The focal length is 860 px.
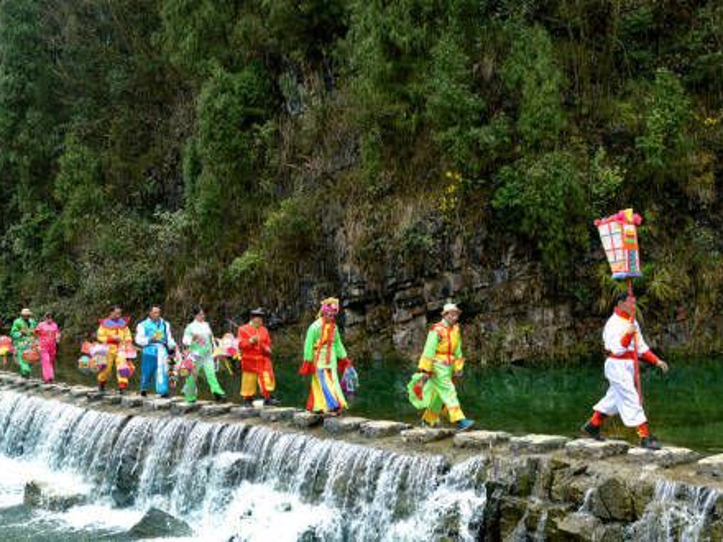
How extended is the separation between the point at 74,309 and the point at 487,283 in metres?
15.1

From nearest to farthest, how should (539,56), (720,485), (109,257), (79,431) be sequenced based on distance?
(720,485) → (79,431) → (539,56) → (109,257)

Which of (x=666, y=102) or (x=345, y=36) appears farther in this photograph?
(x=345, y=36)

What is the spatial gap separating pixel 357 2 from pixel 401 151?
372 centimetres

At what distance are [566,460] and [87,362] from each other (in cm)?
1001

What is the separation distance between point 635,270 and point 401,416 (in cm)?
492

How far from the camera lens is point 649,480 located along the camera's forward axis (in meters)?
6.81

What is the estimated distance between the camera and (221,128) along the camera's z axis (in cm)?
2389

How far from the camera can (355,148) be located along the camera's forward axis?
2289 centimetres

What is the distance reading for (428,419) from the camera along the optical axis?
10.3 m

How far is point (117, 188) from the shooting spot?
31.0 metres

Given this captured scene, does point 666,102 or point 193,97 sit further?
point 193,97

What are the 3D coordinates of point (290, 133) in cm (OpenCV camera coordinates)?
(-202, -388, 2426)

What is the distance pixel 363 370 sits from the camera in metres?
19.8

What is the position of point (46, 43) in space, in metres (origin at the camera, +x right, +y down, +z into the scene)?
(-12.03, -8.70, 32.42)

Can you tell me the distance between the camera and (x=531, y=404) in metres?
13.8

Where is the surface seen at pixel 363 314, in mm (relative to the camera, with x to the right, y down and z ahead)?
(57, 1077, 21322)

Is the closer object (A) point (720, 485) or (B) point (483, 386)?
(A) point (720, 485)

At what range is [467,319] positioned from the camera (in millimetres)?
19961

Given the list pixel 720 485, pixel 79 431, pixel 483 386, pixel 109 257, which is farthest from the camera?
pixel 109 257

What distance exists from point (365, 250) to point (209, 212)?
219 inches

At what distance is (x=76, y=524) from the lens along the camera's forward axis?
10513mm

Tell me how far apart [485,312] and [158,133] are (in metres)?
16.3
